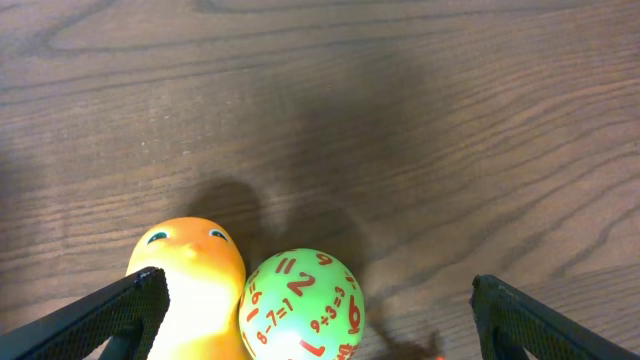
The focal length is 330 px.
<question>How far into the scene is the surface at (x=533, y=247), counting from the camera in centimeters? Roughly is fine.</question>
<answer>Around 21 centimeters.</answer>
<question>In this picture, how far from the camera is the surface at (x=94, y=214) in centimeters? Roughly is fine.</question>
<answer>Around 22 centimeters.</answer>
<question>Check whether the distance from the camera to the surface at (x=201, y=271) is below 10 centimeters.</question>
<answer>Nope.</answer>
